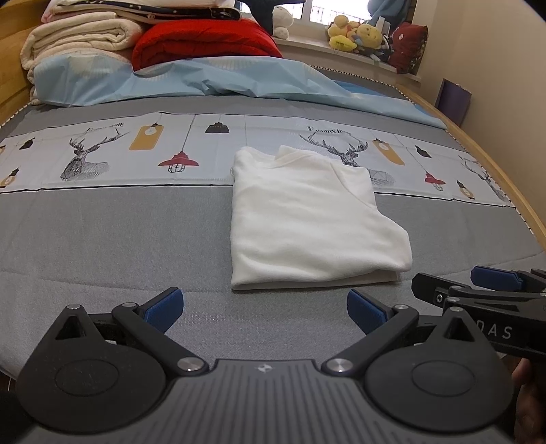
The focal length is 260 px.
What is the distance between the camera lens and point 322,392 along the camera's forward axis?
5.0cm

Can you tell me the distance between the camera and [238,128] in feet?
1.923

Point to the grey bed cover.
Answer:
(102,239)

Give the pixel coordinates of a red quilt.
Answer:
[205, 43]

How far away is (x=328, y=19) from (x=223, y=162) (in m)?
2.068

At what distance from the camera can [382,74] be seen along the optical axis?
1.229 meters

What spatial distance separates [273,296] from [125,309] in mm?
226

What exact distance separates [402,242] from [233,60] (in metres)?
0.782

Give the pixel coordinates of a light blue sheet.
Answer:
[222,80]

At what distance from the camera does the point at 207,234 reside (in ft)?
1.160

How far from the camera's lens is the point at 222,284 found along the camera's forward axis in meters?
0.303

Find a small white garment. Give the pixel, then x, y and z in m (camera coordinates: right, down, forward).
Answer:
(311,219), at (0.061, -0.014, 0.344)

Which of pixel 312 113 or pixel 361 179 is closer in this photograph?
pixel 361 179

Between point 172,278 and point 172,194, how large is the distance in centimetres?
16.3

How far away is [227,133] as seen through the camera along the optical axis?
0.563 metres

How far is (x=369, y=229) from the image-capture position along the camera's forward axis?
0.337 m

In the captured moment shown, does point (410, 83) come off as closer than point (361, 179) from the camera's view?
No

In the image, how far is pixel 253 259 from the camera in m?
0.298

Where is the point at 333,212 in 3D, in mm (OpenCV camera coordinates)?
(97, -23, 358)

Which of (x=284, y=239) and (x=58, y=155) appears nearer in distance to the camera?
(x=284, y=239)

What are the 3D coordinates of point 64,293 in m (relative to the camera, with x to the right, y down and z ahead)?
(-0.270, 0.086, 0.252)
